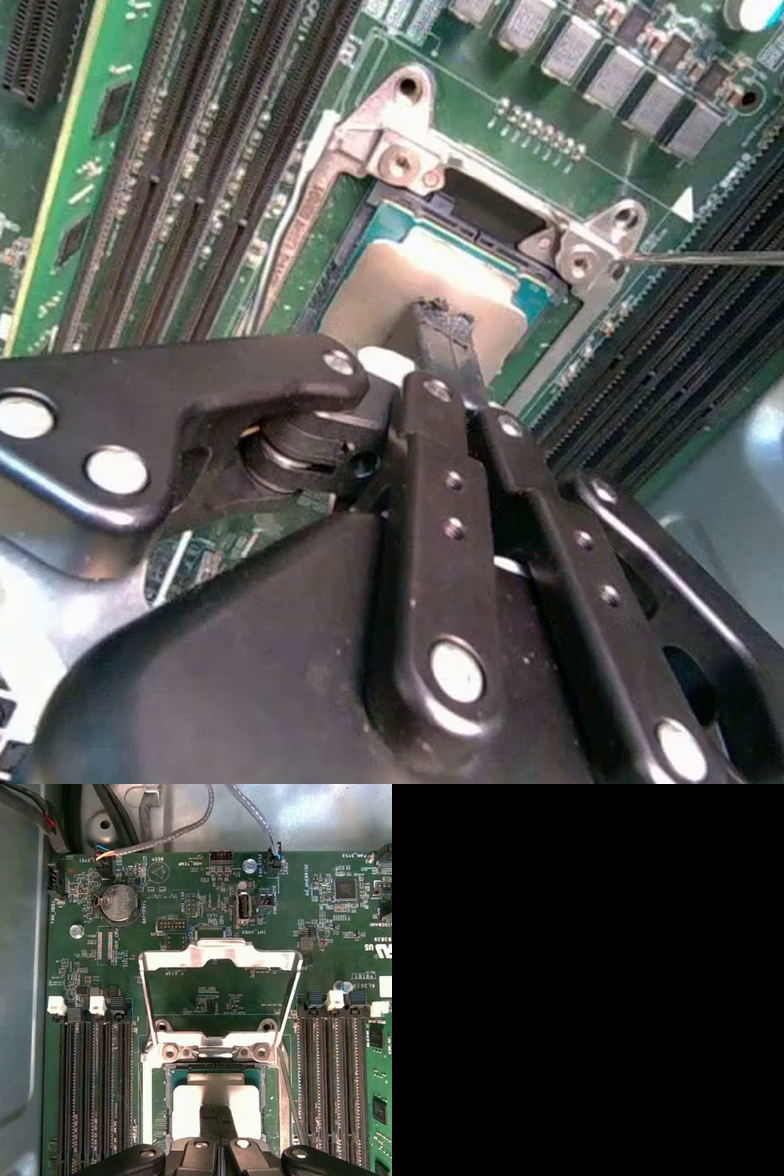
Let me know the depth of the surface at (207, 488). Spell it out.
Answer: ten centimetres
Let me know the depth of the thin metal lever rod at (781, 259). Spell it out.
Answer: eleven centimetres
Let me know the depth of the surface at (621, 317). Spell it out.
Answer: sixteen centimetres
